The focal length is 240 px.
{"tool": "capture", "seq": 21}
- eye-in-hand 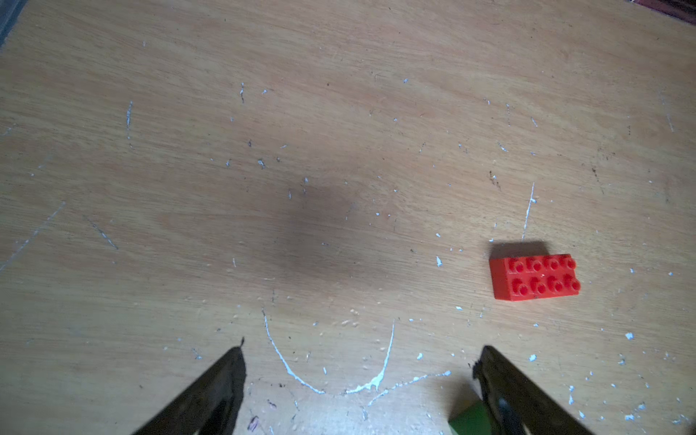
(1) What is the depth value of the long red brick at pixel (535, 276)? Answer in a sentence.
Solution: It's about 19.8 centimeters away.
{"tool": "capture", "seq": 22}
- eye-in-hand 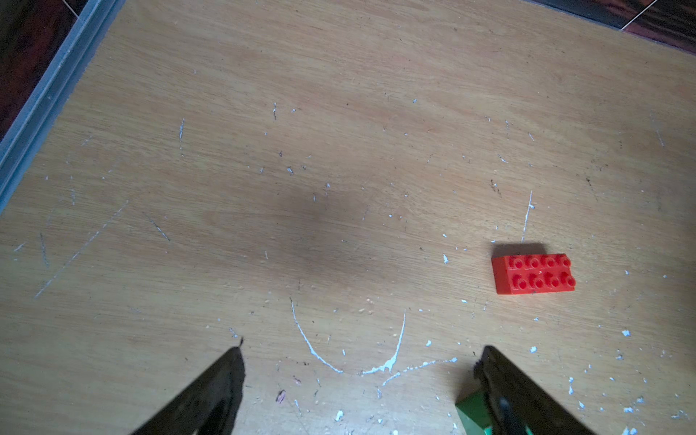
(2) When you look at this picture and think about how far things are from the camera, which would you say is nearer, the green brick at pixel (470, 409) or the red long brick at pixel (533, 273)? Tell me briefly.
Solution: Should be the green brick.
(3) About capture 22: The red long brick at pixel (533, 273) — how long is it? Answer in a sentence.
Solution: My estimate is 6.9 centimeters.
